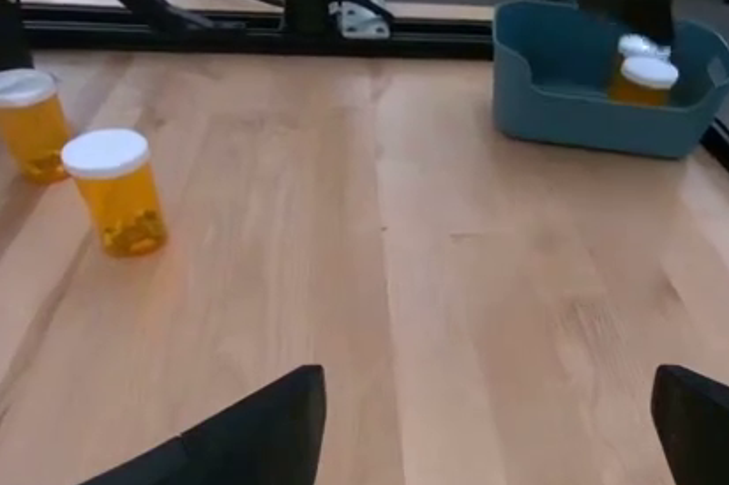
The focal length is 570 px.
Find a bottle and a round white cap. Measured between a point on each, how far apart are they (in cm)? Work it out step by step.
Bottle: at (645, 82), depth ≈ 46.0 cm
Round white cap: at (106, 152), depth ≈ 32.0 cm
Gap in the image plane ≈ 36.7 cm
Depth gap = 46.0 − 32.0 = 14.0 cm
Straight-line distance = √(gap in the image plane² + depth gap²) = √(36.7² + 14.0²) = 39.3 cm
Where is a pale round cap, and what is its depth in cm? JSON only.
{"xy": [13, 89], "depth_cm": 36.6}
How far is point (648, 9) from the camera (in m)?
0.368
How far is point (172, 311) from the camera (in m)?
0.323
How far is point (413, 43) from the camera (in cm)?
60.4
